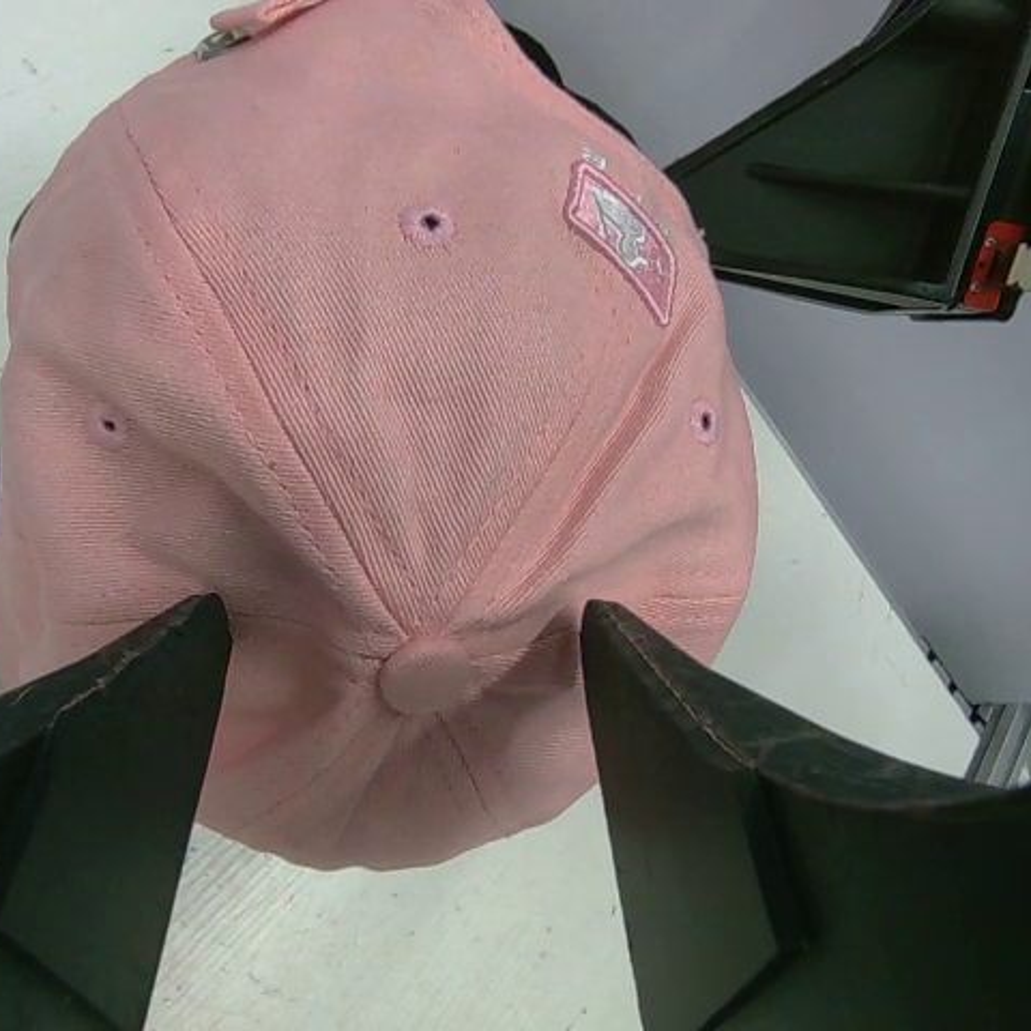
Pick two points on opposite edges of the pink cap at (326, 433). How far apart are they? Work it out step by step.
True span ≈ 13.9 cm
Opposite edges: (5, 433), (748, 433)
Apparent span = 748 - 5 = 743 px
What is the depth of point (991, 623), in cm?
57.8
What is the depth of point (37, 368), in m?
0.137
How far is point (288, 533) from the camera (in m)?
0.127
